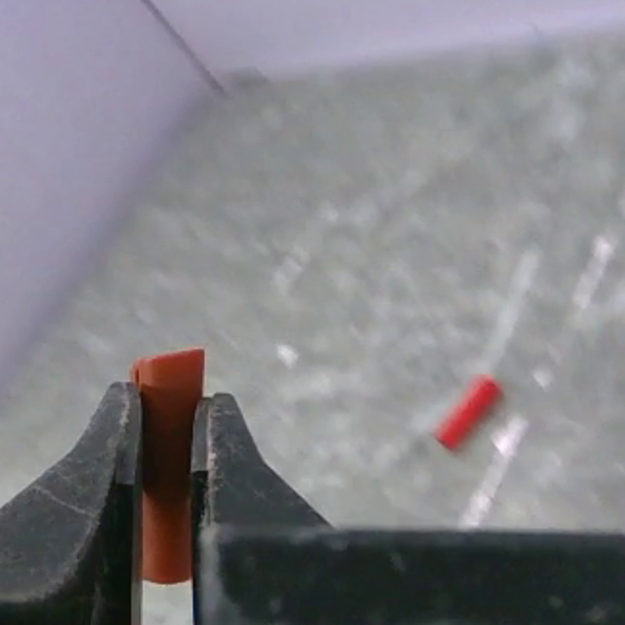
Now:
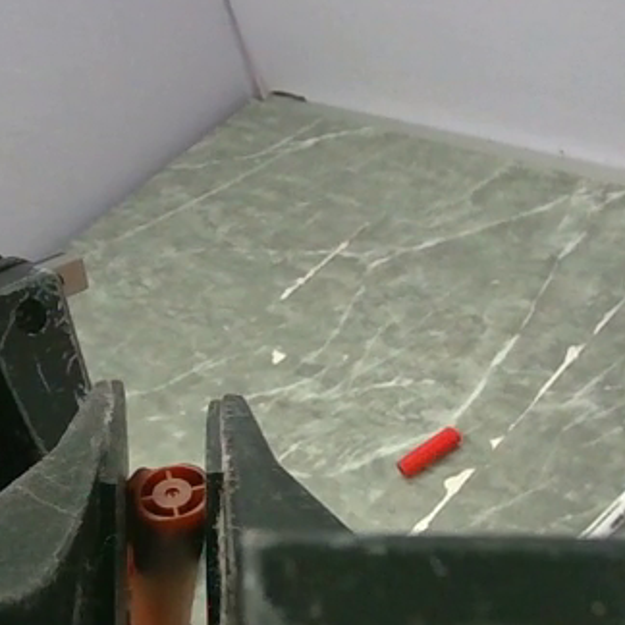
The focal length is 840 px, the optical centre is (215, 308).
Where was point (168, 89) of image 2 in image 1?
[121, 115]
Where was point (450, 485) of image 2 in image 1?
[502, 444]
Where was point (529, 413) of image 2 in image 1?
[573, 333]
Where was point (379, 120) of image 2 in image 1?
[338, 69]
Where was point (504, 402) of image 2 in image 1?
[541, 328]
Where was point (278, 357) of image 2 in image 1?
[290, 356]
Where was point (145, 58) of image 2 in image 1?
[85, 92]
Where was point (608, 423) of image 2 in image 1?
out of view
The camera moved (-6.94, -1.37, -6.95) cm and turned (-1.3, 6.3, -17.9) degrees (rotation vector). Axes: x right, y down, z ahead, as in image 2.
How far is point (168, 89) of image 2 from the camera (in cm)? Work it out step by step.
Same point in image 1: (121, 115)
Lens distortion: small
With the camera's turn undone = (121, 115) rotated by (1.3, -6.3, 17.9) degrees = (95, 58)
Shift in x = 95 − 168 = -73 px
Pixels from centre = 95 − 215 = -120 px
Depth = (focal length × move right − pixels from centre × move ahead) ÷ shift = (840 × (-6.94) − (-120) × (-6.95)) ÷ (-73) = (-5829.6 − 834) ÷ (-73) = -6663.6 ÷ (-73) = 91.3 cm
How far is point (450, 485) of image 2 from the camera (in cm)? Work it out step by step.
Same point in image 1: (502, 444)
Lens distortion: small
With the camera's turn undone = (502, 444) rotated by (1.3, -6.3, 17.9) degrees = (352, 486)
Shift in x = 352 − 450 = -98 px
Pixels from centre = 352 − 215 = 137 px
Depth = (focal length × move right − pixels from centre × move ahead) ÷ shift = (840 × (-6.94) − 137 × (-6.95)) ÷ (-98) = (-5829.6 − (-952.15)) ÷ (-98) = -4877.45 ÷ (-98) = 49.8 cm
